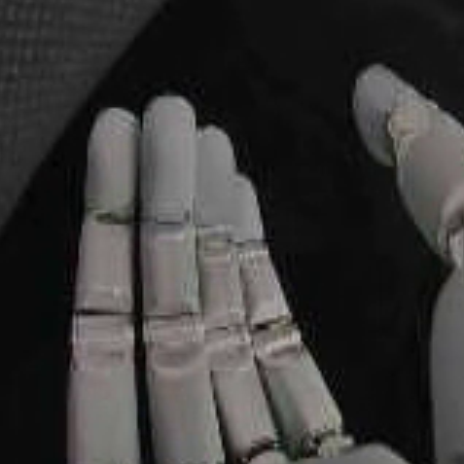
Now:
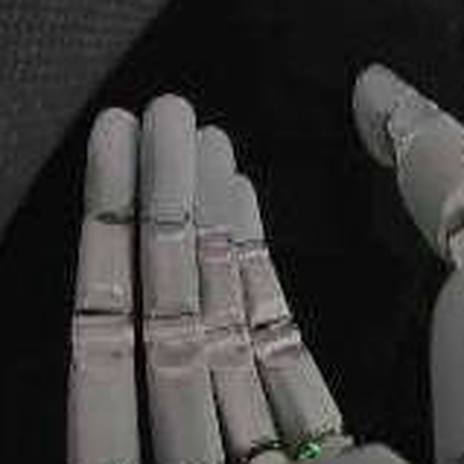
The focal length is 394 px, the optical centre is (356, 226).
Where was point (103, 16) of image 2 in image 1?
[91, 26]
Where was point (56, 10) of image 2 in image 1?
[42, 21]
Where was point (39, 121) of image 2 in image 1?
[26, 133]
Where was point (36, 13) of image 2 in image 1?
[21, 25]
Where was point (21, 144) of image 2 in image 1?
[9, 158]
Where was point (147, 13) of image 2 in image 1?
[136, 21]
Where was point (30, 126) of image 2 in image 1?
[17, 140]
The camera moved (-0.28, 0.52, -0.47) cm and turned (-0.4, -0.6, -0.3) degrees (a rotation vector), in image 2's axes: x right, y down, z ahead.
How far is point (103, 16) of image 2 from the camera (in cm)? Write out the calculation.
Same point in image 1: (91, 26)
Lens distortion: too large to triangulate
Estimated depth ≈ 22.4 cm
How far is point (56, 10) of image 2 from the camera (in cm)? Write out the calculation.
Same point in image 1: (42, 21)
Lens distortion: too large to triangulate
Estimated depth ≈ 17.6 cm
